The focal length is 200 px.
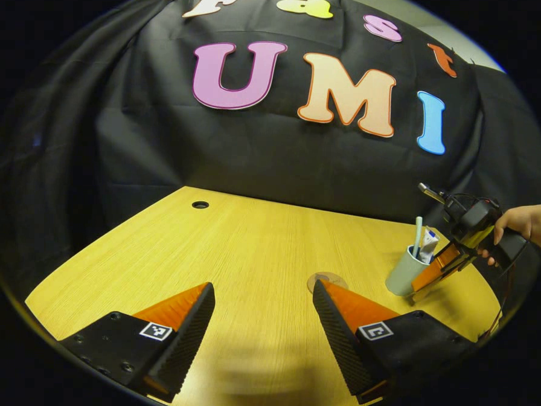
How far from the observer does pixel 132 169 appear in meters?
0.563

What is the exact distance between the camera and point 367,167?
0.590 meters

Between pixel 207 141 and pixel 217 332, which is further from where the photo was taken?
pixel 207 141

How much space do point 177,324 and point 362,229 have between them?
1.921 feet

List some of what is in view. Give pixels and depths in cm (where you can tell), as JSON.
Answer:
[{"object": "toothpaste tube", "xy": [428, 243]}, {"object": "wooden desktop", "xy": [241, 254], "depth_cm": 37.8}, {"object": "round coaster", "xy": [328, 275], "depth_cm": 33.9}]

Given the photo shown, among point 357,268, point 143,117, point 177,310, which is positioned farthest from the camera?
point 143,117

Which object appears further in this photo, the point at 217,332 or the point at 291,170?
the point at 291,170

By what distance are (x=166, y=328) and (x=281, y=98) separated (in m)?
0.619

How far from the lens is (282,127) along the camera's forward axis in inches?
21.55

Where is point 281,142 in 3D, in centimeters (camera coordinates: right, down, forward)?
(3.3, -21.1, 57.1)

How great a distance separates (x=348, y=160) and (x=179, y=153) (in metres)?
0.567

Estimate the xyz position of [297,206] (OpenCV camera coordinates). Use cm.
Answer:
(9.3, 1.3, 66.1)

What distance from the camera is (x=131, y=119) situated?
19.34 inches

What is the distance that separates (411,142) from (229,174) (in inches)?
26.07

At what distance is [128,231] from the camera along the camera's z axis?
347mm

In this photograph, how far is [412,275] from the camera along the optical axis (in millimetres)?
257

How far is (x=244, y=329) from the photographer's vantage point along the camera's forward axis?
211mm

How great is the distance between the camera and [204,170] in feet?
2.036
